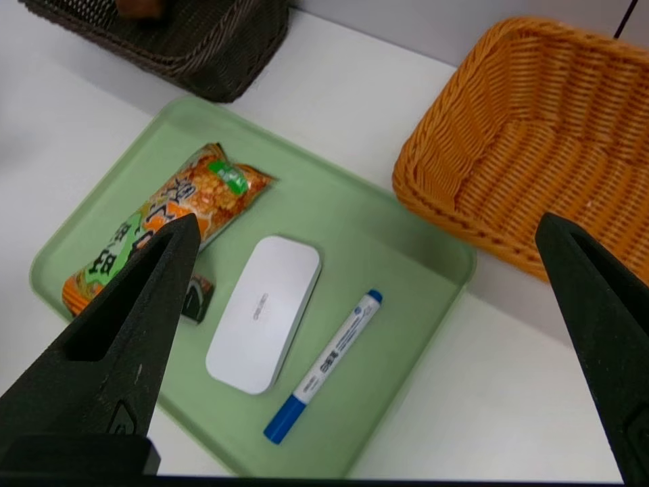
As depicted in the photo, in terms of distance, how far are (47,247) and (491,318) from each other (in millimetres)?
445

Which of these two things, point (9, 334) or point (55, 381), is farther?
point (9, 334)

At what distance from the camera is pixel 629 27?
0.324 m

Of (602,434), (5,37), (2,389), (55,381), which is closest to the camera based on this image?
(55,381)

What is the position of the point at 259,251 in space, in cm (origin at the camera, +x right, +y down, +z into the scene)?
(-5.7, 0.7, 38.8)

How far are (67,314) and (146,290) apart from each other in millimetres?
413

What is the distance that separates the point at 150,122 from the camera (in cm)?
51.5

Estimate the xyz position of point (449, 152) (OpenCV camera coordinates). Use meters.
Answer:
(0.104, -0.076, 0.366)

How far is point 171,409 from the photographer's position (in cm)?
37.7

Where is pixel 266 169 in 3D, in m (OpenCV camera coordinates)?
(-0.060, -0.076, 0.453)

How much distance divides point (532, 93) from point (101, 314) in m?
0.406

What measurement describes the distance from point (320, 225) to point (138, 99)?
0.296 m

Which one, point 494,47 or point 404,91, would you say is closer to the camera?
point 494,47

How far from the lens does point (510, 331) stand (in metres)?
0.350

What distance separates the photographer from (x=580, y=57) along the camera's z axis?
0.346m

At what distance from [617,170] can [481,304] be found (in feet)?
0.541

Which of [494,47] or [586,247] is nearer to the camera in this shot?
[586,247]

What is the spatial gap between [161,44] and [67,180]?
0.670 ft

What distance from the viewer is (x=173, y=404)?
1.239 ft

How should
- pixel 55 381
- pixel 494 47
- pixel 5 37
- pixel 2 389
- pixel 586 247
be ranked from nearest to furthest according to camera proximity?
pixel 55 381 → pixel 586 247 → pixel 494 47 → pixel 2 389 → pixel 5 37

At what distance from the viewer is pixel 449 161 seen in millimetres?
371

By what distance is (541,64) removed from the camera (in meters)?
0.366

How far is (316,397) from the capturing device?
0.357 m
